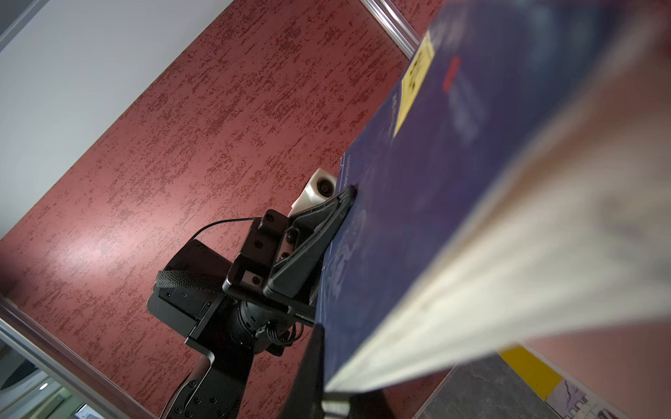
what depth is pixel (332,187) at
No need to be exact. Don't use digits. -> twenty-six centimetres
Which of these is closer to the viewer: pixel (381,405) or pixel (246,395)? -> pixel (381,405)
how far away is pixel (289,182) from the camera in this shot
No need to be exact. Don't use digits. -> fifty-six centimetres
